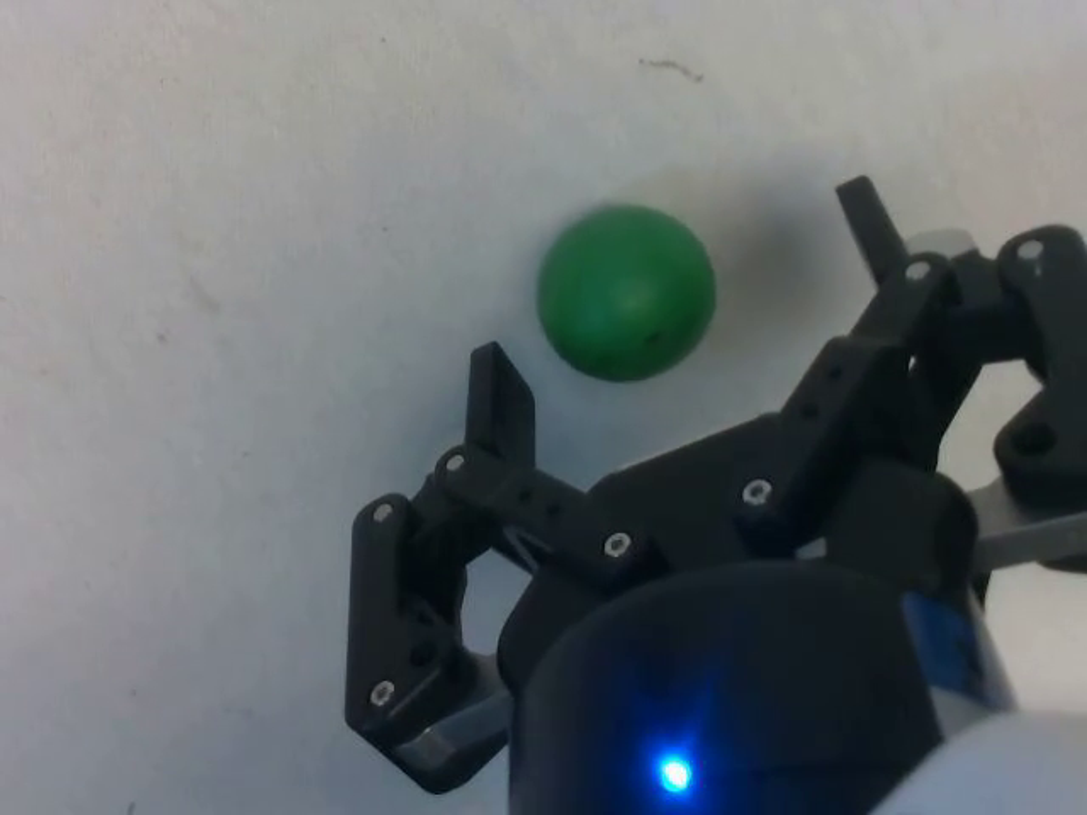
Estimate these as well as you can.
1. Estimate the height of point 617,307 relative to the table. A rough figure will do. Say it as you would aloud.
four centimetres
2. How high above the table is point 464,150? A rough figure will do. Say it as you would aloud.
zero centimetres
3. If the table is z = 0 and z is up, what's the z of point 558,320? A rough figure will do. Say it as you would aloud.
three centimetres
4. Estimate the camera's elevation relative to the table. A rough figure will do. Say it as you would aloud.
twenty-four centimetres
